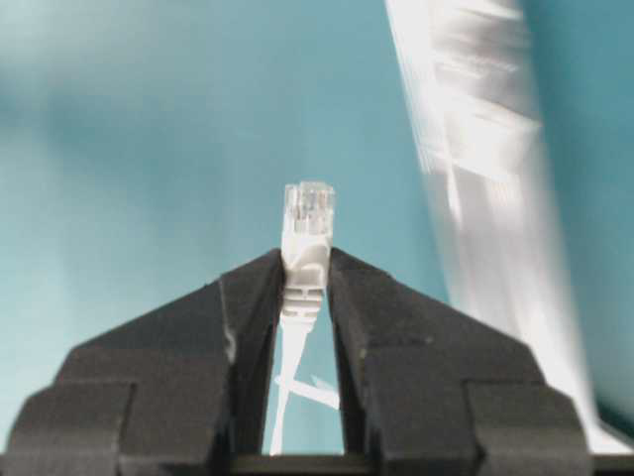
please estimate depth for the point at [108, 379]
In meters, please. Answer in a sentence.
Seen from the camera, the point at [108, 379] lies at a depth of 0.08 m.

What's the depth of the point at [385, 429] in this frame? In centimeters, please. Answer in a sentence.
The point at [385, 429] has a depth from the camera of 7 cm.

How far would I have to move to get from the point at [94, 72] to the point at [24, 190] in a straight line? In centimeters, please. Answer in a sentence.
A string stretched from the point at [94, 72] to the point at [24, 190] would measure 5 cm.

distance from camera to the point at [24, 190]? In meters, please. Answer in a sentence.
The z-distance from the camera to the point at [24, 190] is 0.25 m.

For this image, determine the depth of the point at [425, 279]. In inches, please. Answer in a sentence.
In camera coordinates, the point at [425, 279] has a depth of 9 in.

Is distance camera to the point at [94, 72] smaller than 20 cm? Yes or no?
No

